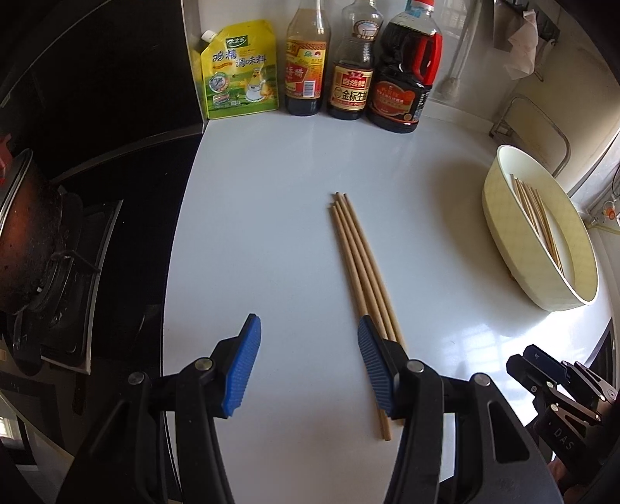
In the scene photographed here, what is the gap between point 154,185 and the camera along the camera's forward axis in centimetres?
26.6

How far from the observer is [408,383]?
7.0cm

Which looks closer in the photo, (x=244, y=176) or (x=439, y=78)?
(x=244, y=176)

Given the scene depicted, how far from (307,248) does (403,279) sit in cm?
10.2

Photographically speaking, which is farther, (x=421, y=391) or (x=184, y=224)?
(x=184, y=224)

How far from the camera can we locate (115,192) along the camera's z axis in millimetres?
260

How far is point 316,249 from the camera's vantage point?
0.767 feet

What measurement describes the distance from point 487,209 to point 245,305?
1.078 ft

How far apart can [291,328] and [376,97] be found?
0.369 m

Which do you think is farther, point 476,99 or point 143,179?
point 476,99

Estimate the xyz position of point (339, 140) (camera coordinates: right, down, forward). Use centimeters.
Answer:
(4.5, -17.8, 32.2)

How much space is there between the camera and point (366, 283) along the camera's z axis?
0.216 meters

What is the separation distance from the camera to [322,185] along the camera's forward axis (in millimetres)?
275

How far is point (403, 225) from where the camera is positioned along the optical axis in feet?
0.838

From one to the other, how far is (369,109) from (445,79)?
213 millimetres

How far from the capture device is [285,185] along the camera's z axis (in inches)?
10.67

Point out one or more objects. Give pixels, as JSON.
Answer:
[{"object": "blackened pot", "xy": [23, 240]}, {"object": "white wall", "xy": [472, 58]}, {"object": "dark stove", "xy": [77, 240]}]

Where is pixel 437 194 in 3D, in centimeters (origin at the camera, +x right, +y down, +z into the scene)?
(17.8, -9.1, 28.7)
